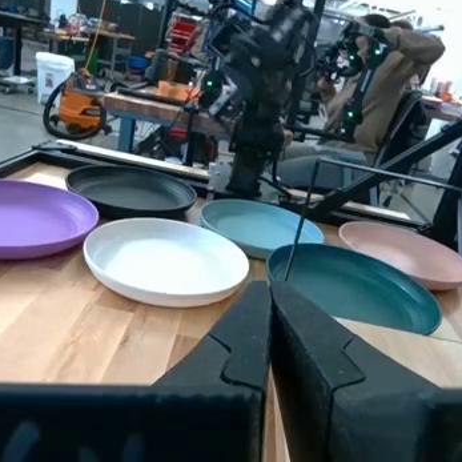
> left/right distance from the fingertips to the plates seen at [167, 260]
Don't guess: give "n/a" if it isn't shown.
0.091 m left
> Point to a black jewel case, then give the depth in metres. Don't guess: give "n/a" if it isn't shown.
n/a
